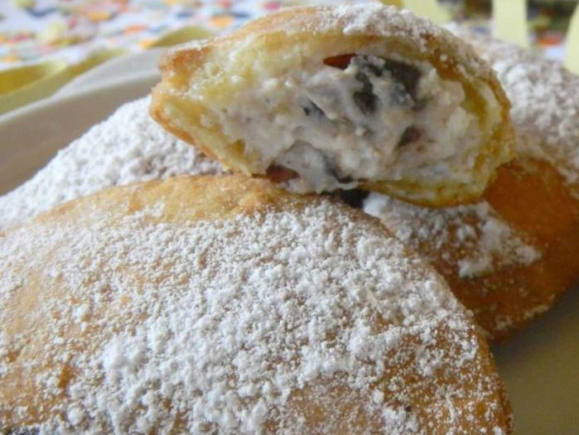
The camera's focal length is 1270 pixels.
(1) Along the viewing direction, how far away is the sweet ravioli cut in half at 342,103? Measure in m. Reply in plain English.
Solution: Measured from the camera, the sweet ravioli cut in half at 342,103 is 0.187 m away.
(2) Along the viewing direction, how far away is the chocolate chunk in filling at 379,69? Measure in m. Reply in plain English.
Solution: Measured from the camera, the chocolate chunk in filling at 379,69 is 0.187 m away.
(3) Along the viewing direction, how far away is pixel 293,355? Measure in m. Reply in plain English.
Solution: Measured from the camera, pixel 293,355 is 0.165 m away.
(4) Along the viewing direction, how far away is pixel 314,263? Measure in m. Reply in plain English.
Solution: Measured from the camera, pixel 314,263 is 0.174 m away.
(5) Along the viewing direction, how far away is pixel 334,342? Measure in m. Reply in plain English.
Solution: Measured from the camera, pixel 334,342 is 0.167 m away.
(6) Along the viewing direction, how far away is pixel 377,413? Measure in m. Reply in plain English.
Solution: Measured from the camera, pixel 377,413 is 0.163 m away.
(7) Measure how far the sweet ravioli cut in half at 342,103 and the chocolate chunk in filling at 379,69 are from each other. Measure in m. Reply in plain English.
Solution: Taking depth into account, the sweet ravioli cut in half at 342,103 and the chocolate chunk in filling at 379,69 are 0.007 m apart.
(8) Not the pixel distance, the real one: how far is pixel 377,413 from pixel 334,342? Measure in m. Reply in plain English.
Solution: Measured in 3D, the distance from pixel 377,413 to pixel 334,342 is 0.011 m.
